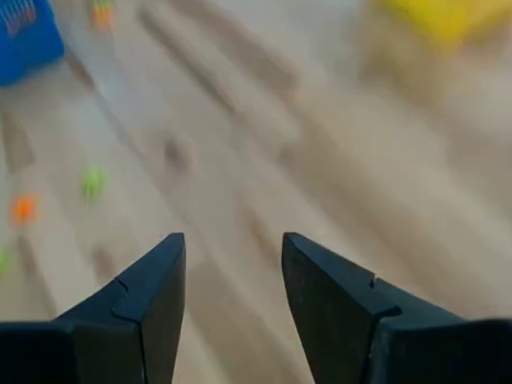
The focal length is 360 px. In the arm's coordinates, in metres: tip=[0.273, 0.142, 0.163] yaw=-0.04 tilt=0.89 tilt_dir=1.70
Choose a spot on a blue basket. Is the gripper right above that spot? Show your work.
Blue basket: pixel (6, 39)
Where the gripper would land: (268, 326)
Error right in the image ≈ -0.253 m
Error up in the image ≈ 0.287 m
Image right, in the arm's axes = (cos(yaw), sin(yaw)) = (cos(-0.04), sin(-0.04)) = (0.999, -0.040)
Image up, in the arm's axes = (-sin(yaw), cos(yaw)) = (0.040, 0.999)
Move = error right * image right + error up * image up = -0.253 * (0.999, -0.040) + 0.287 * (0.040, 0.999) = (-0.241, 0.297) m
Target = tip + move = (0.273, 0.142) + (-0.241, 0.297) = (0.032, 0.439) m
Length of the move = sqrt((-0.241)^2 + 0.297^2) = 0.382 m
Lined up (within 0.02 m)? 0.382 >= 0.02, so no
